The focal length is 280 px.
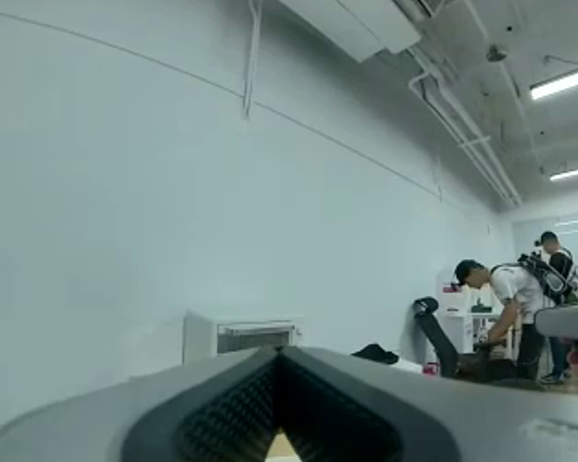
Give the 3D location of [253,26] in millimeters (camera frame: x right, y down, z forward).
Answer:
(-208, -1273, 1467)

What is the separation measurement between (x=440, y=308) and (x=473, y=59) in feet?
9.18

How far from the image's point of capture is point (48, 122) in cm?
76.9

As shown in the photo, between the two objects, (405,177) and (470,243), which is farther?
(470,243)

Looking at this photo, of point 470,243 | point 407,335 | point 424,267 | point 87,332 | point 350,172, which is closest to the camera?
point 87,332

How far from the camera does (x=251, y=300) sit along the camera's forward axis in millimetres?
1270

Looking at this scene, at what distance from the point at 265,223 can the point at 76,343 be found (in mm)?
962

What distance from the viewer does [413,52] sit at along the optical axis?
1786 mm

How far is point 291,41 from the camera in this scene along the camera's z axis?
169.2 centimetres

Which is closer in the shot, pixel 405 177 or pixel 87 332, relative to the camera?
pixel 87 332

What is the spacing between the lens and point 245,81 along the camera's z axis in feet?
4.57

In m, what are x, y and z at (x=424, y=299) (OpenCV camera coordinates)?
(1.153, 0.586, 2.242)

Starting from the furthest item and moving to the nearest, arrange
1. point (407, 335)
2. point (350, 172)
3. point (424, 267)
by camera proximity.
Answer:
1. point (424, 267)
2. point (407, 335)
3. point (350, 172)

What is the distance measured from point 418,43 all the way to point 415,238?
5.369 feet

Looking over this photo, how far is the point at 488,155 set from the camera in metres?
3.05

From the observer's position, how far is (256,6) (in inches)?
56.36

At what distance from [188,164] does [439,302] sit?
256.7 centimetres

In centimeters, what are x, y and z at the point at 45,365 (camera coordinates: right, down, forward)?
(-81.4, 47.3, 69.8)

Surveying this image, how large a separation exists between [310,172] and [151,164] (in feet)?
3.00

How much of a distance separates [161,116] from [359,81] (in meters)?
1.80

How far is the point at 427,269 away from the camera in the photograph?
8.309 ft

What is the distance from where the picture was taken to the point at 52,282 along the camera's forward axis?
29.69 inches

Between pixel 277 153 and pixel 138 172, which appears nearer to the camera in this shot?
pixel 138 172
